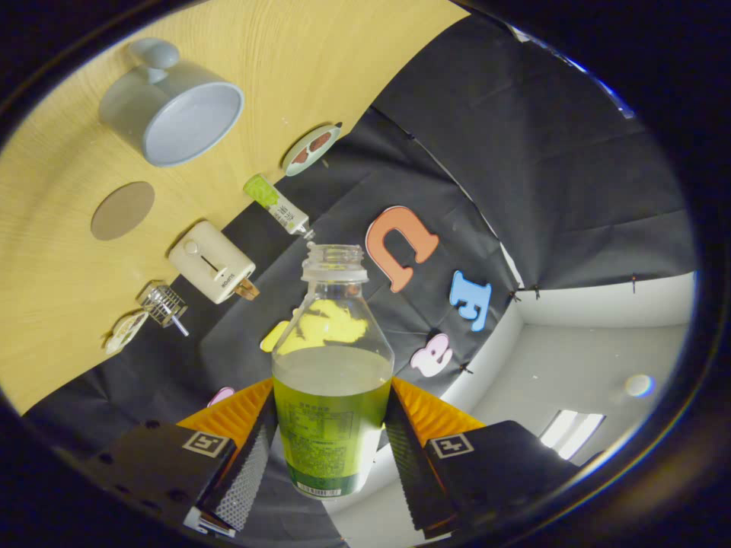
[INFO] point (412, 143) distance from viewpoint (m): 0.921
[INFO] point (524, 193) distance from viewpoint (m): 0.818
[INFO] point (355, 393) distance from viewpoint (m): 0.094
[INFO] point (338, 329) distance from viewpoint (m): 0.105
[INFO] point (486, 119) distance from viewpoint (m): 0.622
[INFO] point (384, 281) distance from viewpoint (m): 0.927
